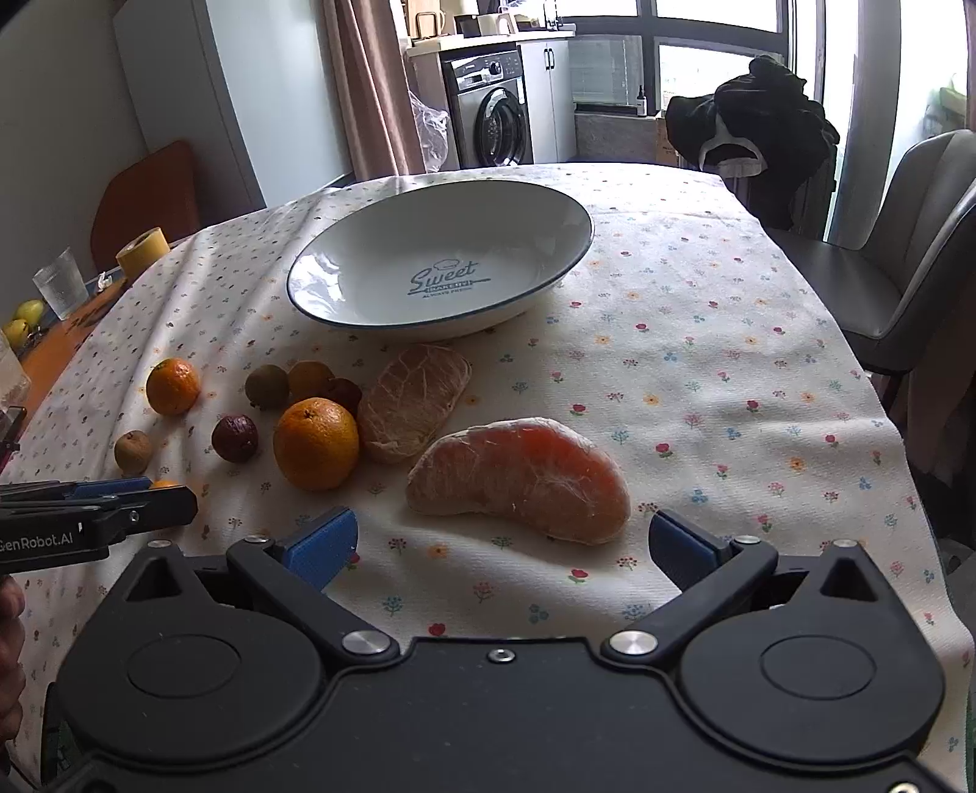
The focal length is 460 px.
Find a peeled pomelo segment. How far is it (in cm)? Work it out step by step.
Location: (534, 472)
Opposite edges: (423, 454), (627, 492)
Apparent span = sqrt((627 - 423)^2 + (492 - 454)^2) = 208 px
Actual span ≈ 8.0 cm
Distance = focal length * actual span / apparent span = 460 * 8.0 / 208 = 17.7 cm
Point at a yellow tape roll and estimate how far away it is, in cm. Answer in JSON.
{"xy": [150, 246], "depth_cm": 43.7}
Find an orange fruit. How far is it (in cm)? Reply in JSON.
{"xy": [316, 436], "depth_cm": 17.3}
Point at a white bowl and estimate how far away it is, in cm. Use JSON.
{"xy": [449, 260], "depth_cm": 30.7}
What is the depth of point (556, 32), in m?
1.77
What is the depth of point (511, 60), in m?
1.51
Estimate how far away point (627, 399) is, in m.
0.21
